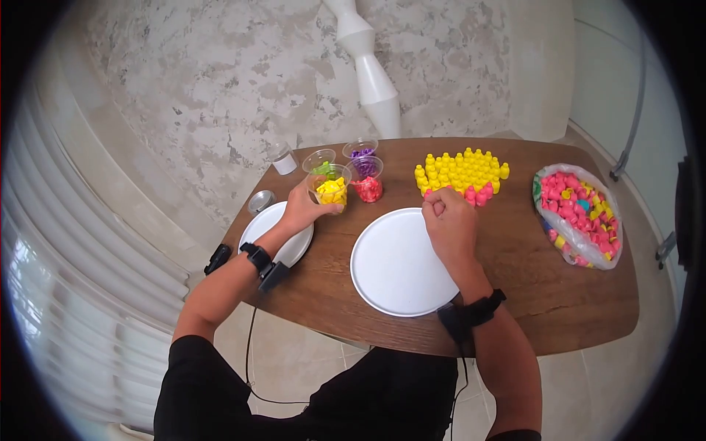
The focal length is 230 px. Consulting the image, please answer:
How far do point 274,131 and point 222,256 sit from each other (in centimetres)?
97.1

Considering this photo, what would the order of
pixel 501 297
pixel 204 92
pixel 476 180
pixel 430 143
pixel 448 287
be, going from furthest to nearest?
pixel 204 92 > pixel 430 143 > pixel 476 180 > pixel 448 287 > pixel 501 297

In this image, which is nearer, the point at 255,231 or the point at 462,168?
the point at 462,168

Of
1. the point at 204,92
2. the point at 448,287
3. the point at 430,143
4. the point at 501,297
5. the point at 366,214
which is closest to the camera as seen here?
the point at 501,297

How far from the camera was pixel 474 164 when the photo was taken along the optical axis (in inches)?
18.94

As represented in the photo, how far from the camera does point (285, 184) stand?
2.425 ft

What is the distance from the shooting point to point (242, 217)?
0.686m

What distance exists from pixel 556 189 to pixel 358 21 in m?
0.997

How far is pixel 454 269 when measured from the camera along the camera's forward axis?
292 mm

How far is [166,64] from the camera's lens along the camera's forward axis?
0.739m

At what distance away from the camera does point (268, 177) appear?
791mm

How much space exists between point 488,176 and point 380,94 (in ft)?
2.378

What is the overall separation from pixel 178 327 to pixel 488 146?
803 mm

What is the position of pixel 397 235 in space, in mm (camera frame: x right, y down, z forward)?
(99, 43, 442)

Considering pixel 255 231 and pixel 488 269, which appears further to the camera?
pixel 255 231

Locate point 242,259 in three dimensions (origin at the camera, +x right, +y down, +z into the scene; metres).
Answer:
(-0.191, 0.084, 0.374)

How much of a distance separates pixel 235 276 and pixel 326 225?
0.258 metres

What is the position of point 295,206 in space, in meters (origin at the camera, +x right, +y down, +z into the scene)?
(-0.104, -0.014, 0.442)

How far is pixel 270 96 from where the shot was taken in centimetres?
115.0

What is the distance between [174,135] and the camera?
3.645ft

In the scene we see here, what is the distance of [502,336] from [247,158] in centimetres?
158.2

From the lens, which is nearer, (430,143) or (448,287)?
(448,287)

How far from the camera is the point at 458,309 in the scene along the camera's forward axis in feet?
0.928
